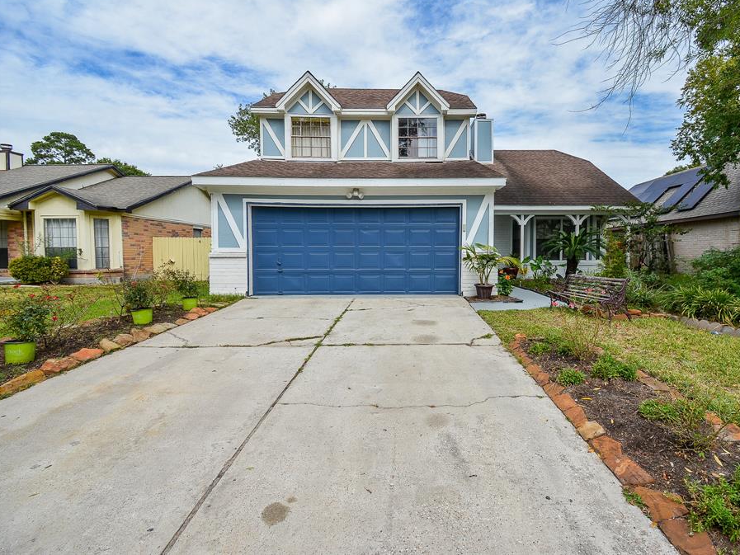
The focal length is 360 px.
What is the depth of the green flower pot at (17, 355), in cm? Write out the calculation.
Edges: (3, 353), (35, 353)
Real size ≈ 39.8 cm
Size in pixels = 35 - 3 = 32 px
Distance from the camera = focal length × real size / size in pixels = 360 × 39.8 / 32 = 447.7 cm
